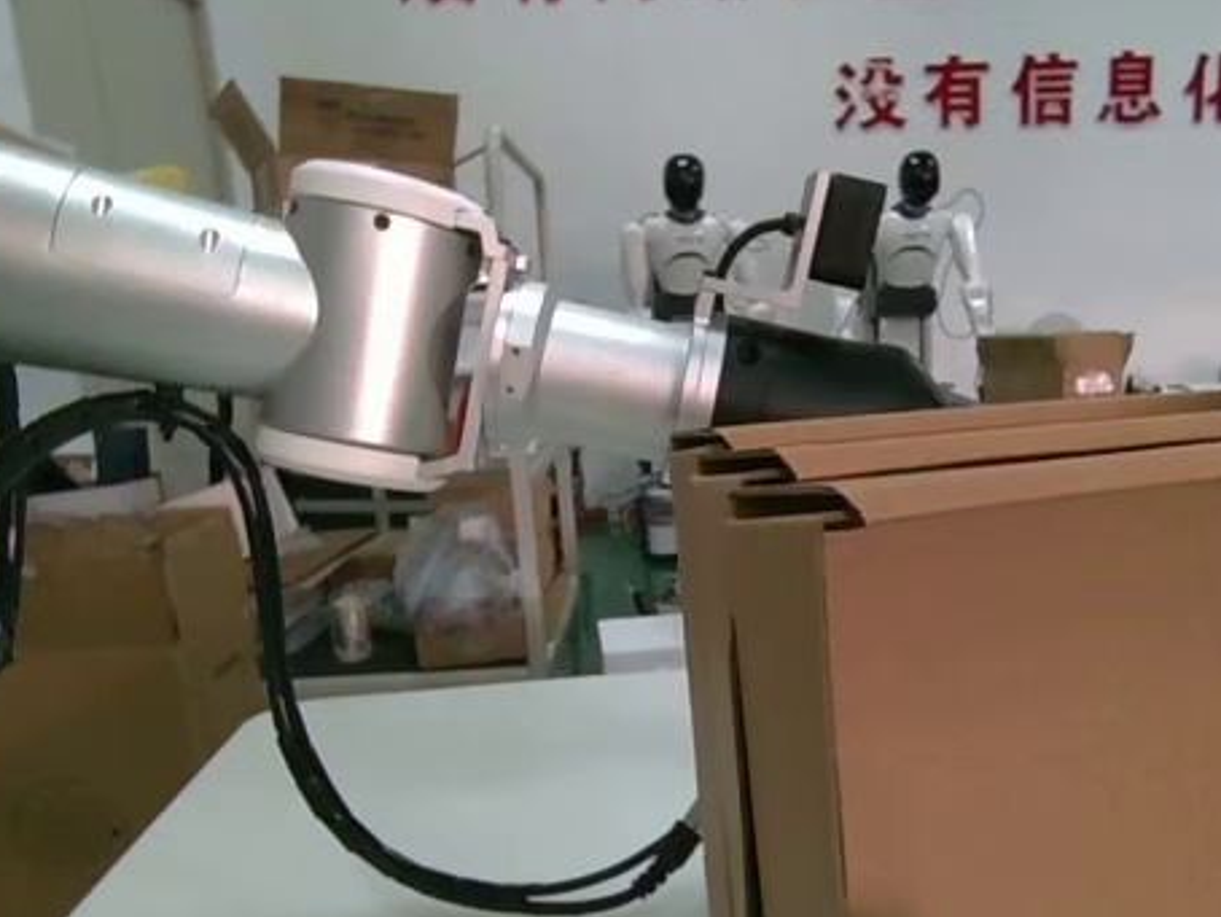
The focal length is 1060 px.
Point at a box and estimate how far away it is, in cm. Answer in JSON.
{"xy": [1055, 367], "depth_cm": 263.4}
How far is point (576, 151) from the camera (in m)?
3.811
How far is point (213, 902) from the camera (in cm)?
53.7
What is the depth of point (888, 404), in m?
0.423
